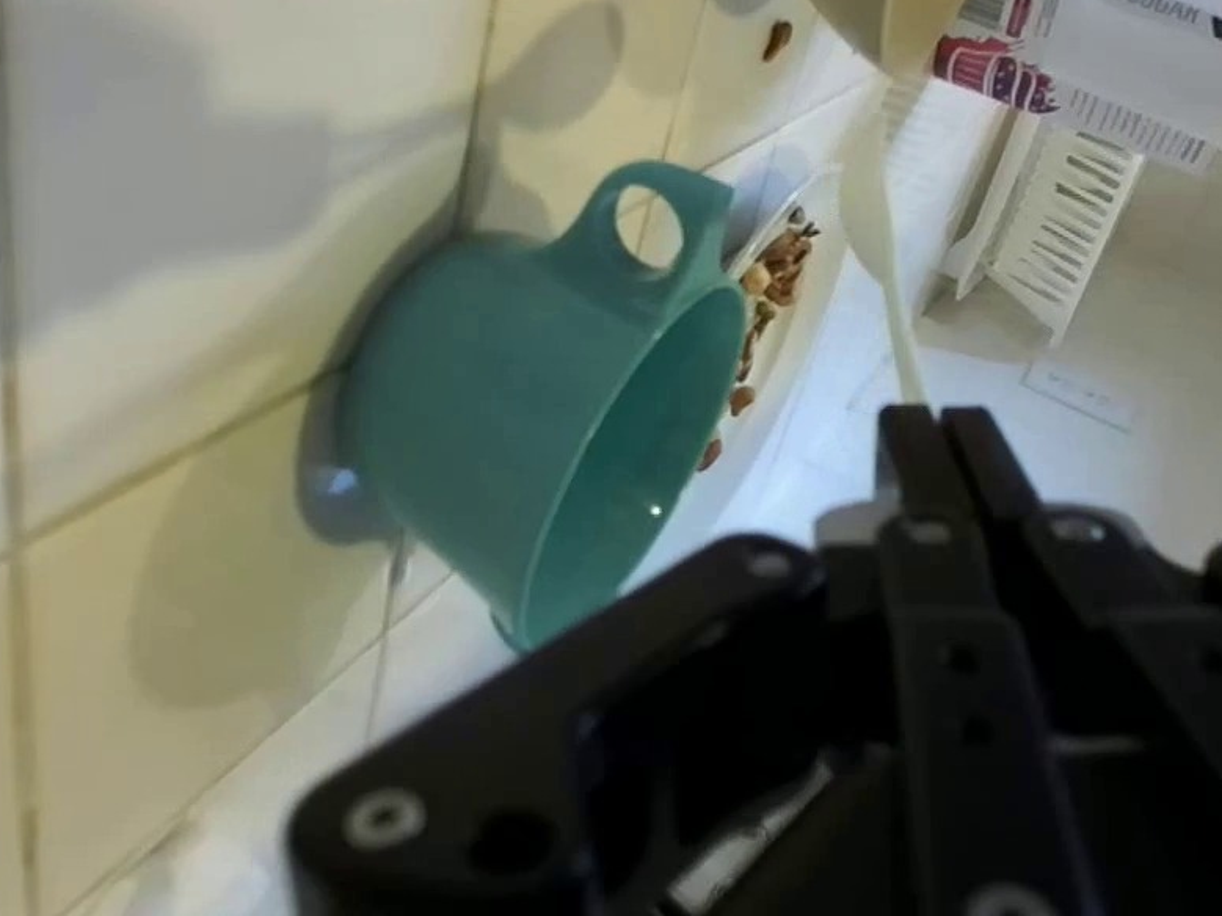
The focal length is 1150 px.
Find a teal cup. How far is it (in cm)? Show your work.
Location: (545, 361)
Endpoints: (411, 529), (722, 233)
Size in pixels = √((722 - 411)² + (529 - 233)²) = 429 px
Real size ≈ 9.2 cm
Depth = focal length · real size / size in pixels = 1150 · 9.2 / 429 = 24.7 cm
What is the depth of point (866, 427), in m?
1.03
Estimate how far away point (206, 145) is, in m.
0.18
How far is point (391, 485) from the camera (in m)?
0.25
